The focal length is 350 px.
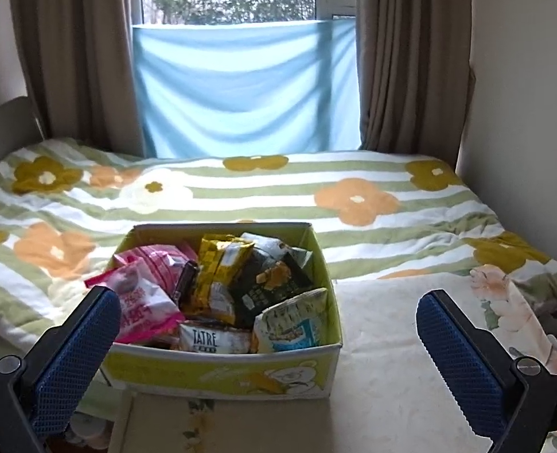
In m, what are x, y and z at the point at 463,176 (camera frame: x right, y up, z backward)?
(0.893, 0.221, -1.524)

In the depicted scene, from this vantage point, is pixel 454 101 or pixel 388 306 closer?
pixel 388 306

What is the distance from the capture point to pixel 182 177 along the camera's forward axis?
1.31 metres

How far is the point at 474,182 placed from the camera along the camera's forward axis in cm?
143.4

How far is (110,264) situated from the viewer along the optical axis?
0.47 meters

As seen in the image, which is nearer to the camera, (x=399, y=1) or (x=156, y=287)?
(x=156, y=287)

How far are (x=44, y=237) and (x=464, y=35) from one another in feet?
5.90

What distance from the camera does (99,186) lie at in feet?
4.10

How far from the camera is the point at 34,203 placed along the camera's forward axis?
1.03m

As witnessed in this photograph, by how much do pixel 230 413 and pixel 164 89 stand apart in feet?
5.03

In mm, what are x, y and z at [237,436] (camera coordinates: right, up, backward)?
(-49, -268, -391)

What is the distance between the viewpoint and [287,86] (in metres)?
1.59

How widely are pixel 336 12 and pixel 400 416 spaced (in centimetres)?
160.8

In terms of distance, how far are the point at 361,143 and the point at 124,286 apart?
56.52 inches

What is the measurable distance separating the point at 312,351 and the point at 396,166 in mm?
1200

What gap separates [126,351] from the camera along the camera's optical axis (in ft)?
1.16

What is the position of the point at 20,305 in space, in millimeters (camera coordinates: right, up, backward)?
(-615, -209, -670)

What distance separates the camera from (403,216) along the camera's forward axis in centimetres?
112.2

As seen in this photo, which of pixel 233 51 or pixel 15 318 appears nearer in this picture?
pixel 15 318

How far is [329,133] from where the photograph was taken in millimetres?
1729

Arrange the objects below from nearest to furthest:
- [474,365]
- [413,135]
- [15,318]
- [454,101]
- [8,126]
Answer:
[474,365] → [15,318] → [8,126] → [454,101] → [413,135]

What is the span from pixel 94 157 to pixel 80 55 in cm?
49.6

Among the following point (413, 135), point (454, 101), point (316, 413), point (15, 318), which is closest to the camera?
point (316, 413)
